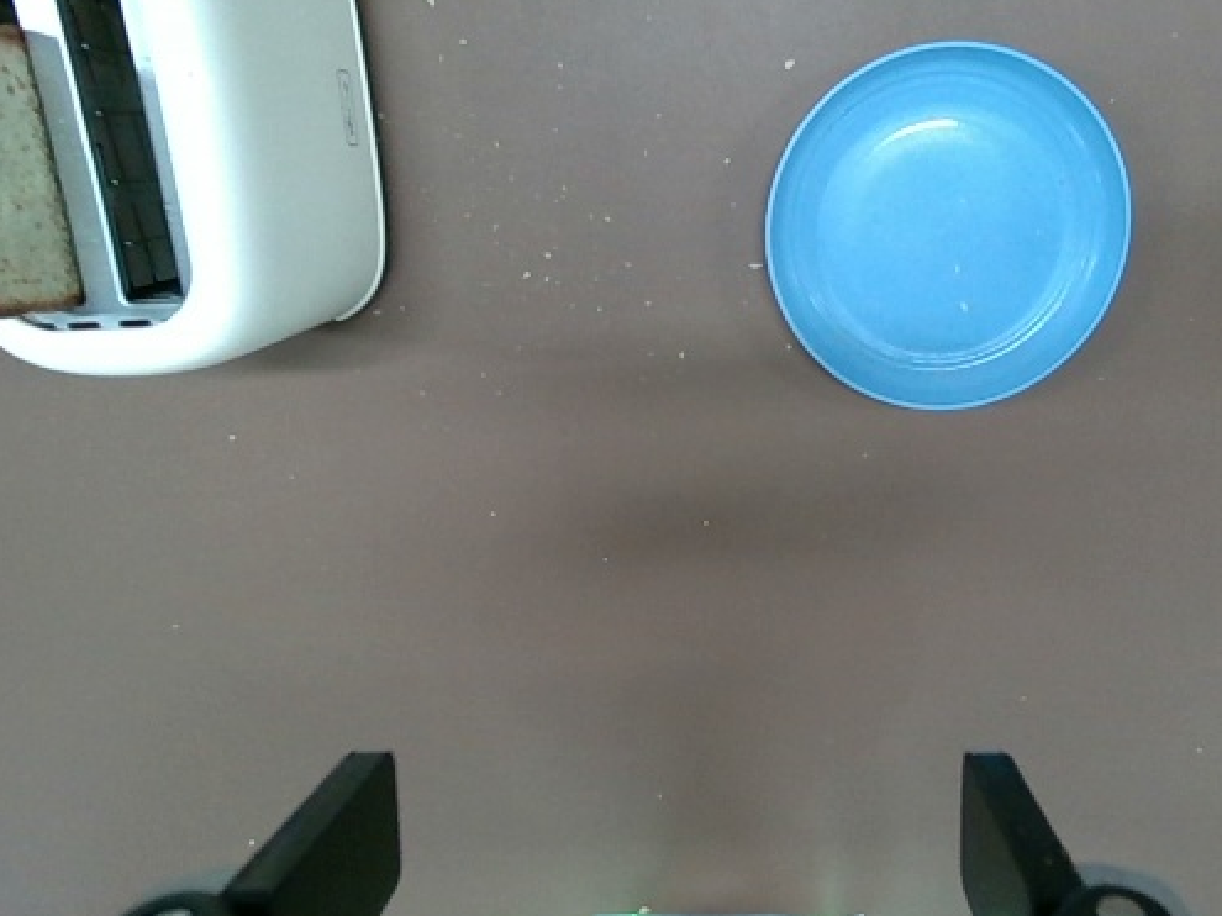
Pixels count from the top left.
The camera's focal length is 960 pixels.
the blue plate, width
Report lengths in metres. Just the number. 0.196
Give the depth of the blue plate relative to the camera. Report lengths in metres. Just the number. 0.530
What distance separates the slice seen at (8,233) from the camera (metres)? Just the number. 0.362
